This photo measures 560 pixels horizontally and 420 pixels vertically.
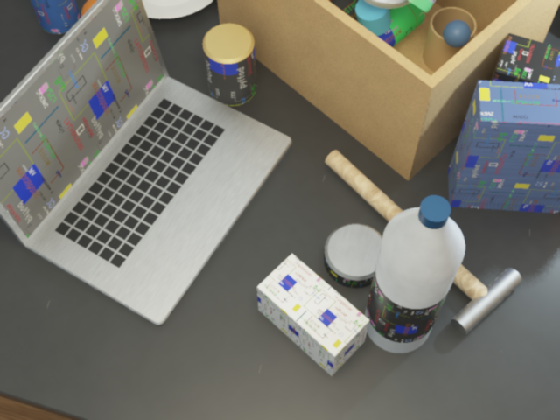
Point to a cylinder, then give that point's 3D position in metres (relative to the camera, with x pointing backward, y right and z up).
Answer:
[373, 17], at (-1.193, 0.137, 0.283)

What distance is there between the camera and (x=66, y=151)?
1.106 meters

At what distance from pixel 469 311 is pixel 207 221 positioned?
0.373 m

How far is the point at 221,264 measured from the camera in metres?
1.110

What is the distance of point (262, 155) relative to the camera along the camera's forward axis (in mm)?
1180

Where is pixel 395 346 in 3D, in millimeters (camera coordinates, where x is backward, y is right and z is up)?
(-1029, 146, -174)

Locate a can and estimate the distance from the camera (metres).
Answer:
(352, 255), 1.077 metres

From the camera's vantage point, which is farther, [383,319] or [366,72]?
[366,72]

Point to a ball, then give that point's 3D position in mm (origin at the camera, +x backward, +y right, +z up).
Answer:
(457, 33), at (-1154, 253, 251)

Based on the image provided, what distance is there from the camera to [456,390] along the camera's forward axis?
3.359ft

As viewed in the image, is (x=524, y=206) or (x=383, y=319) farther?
(x=524, y=206)

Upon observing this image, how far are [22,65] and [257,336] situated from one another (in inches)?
23.14

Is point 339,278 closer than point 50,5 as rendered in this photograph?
Yes

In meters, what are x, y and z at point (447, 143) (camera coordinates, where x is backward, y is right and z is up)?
(-1.196, 0.248, 0.099)

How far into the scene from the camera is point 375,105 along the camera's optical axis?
1.102m

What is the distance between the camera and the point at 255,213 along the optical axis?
1.148 metres

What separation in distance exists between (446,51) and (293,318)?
49.1cm

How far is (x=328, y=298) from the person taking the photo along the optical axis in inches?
39.35

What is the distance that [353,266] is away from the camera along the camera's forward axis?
3.507 ft

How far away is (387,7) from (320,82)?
0.143 meters

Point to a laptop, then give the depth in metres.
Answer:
(126, 164), 1.173 metres
